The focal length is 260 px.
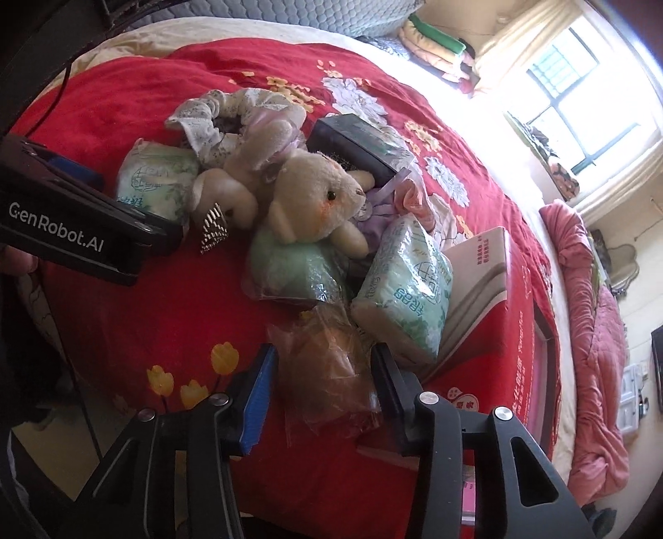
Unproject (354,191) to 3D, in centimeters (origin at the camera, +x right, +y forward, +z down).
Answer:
(1.6, 13.5, -5.1)

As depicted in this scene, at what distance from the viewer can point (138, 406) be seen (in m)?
0.10

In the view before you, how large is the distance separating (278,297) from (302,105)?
0.847 ft

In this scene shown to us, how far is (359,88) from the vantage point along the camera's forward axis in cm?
38.9

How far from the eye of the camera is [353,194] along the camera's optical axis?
0.13 meters

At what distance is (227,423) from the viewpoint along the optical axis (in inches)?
2.72

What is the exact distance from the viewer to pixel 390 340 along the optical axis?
12.1cm

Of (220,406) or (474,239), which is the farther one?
(474,239)

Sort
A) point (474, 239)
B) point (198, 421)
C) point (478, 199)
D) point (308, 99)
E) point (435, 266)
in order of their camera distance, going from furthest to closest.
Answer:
point (478, 199) > point (308, 99) > point (474, 239) > point (435, 266) > point (198, 421)

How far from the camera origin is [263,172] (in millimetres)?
137

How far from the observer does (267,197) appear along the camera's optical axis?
0.453ft

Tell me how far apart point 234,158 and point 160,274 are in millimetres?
79

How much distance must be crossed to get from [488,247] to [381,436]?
0.15m

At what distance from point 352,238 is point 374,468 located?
149mm

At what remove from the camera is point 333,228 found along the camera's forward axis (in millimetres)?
136

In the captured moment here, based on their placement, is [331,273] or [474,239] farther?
[474,239]

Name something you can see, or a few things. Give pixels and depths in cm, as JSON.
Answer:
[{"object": "red bedspread", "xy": [145, 299], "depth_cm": 11.5}]

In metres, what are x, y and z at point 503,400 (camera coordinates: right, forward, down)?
(0.085, 0.092, 0.056)
